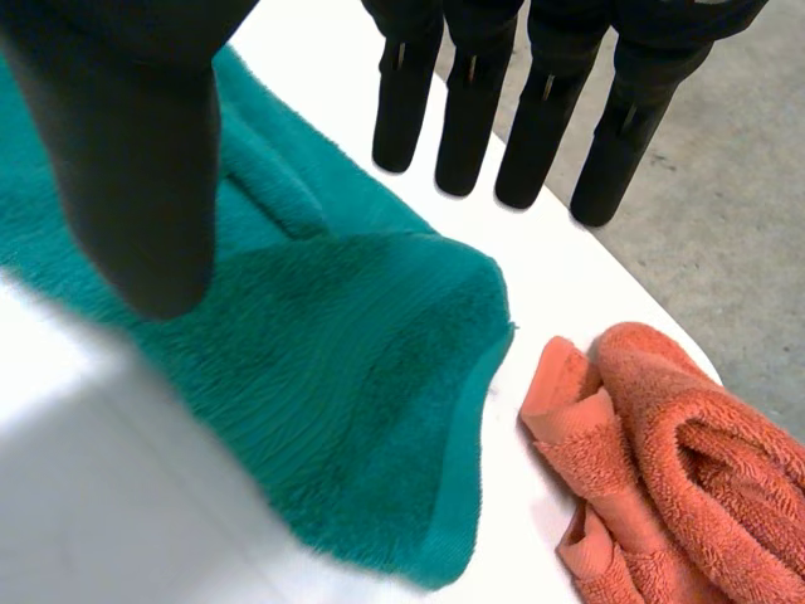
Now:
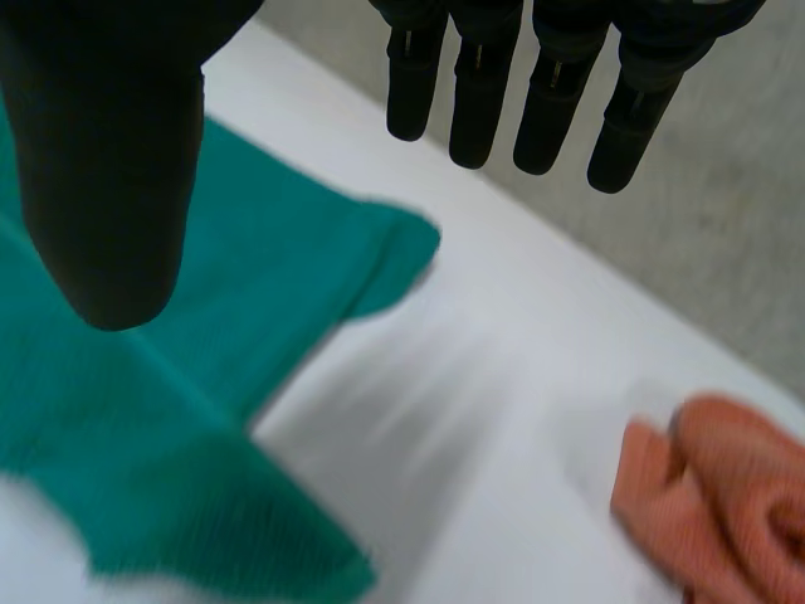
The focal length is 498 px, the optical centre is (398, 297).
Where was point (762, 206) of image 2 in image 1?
[716, 148]
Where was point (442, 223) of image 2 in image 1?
hidden
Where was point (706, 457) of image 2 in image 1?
[624, 376]
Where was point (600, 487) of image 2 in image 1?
[511, 398]
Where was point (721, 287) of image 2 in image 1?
[659, 228]
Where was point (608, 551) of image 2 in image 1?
[508, 462]
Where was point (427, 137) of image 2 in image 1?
hidden
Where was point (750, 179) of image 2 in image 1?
[711, 116]
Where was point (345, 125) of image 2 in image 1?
out of view
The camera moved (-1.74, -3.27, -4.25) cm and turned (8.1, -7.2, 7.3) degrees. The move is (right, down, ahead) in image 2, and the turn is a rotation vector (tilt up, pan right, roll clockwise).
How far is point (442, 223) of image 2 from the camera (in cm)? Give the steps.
In image 1: hidden, so can't triangulate
Depth by eye ≈ 49.2 cm
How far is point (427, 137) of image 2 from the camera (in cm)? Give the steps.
In image 1: hidden, so can't triangulate
Depth by eye ≈ 68.5 cm
